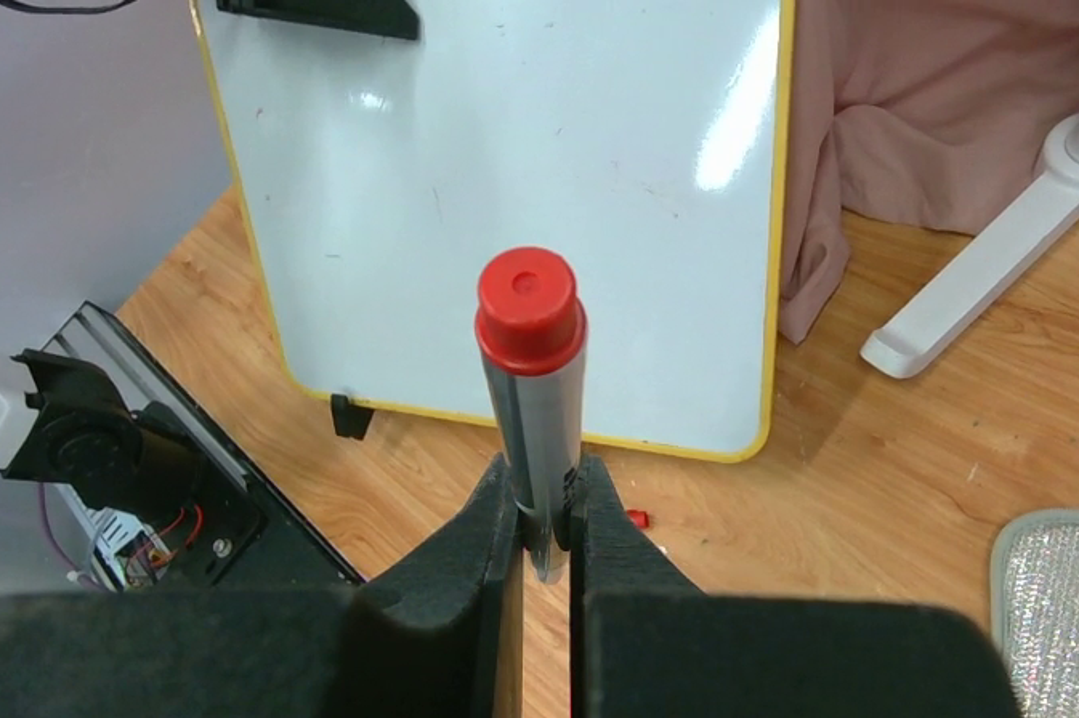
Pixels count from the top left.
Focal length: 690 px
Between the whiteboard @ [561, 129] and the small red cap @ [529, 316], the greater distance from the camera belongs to the whiteboard.
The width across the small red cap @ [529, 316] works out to 1.0cm.
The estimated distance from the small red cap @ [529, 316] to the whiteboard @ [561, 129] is 29.9cm.
